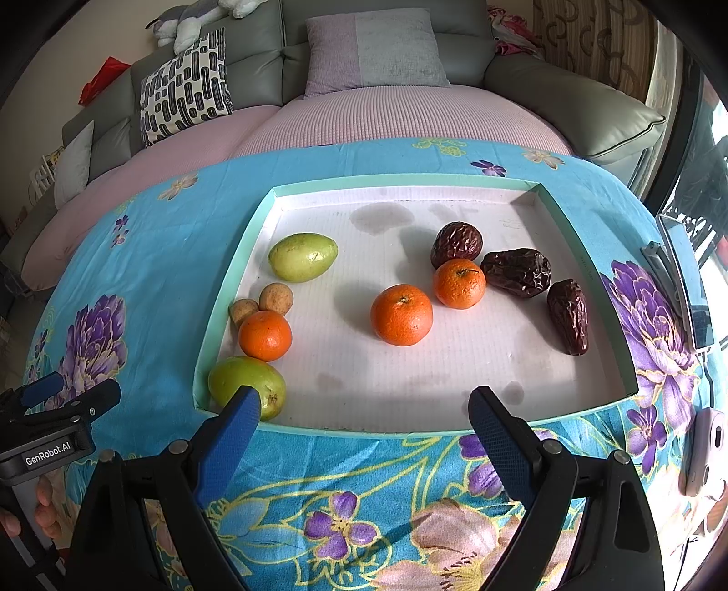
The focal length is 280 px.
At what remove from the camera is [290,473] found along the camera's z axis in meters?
0.14

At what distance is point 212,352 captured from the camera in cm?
17.4

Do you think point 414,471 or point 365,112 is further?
point 365,112

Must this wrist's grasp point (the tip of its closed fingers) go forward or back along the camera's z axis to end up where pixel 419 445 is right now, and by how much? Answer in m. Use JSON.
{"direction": "forward", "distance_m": 0.019}

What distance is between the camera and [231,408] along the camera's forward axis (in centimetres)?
8.8

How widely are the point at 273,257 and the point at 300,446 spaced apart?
0.13m

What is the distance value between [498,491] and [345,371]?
124 mm

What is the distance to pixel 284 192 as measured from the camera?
0.868 ft

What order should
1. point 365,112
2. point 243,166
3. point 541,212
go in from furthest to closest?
point 365,112, point 243,166, point 541,212

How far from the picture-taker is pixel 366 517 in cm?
12.6

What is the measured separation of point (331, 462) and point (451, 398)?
8.2 centimetres

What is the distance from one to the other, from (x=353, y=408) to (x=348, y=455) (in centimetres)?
3.0

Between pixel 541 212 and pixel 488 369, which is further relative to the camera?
pixel 541 212

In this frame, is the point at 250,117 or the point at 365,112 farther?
the point at 250,117

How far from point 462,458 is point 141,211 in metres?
0.57

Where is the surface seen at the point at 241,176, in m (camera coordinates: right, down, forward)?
(-0.180, -0.203, 0.351)

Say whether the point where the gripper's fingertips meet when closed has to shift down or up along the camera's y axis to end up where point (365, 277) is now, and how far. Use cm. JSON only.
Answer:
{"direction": "up", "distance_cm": 6.4}

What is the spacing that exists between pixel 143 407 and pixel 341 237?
234 mm

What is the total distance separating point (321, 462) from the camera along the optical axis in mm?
146

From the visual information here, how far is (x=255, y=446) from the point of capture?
6.04 inches

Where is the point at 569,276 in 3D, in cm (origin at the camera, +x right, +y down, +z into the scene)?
(18.5, -3.2, 19.7)

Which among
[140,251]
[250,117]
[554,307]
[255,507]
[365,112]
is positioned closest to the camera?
[255,507]

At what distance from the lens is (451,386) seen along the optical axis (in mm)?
164

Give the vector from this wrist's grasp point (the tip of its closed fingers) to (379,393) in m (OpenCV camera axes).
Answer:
(0.009, 0.014, 0.038)

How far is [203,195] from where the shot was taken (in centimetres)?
33.8

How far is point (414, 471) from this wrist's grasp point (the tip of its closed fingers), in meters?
0.06

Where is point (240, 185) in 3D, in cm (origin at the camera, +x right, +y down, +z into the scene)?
(-17.1, -17.9, 33.5)
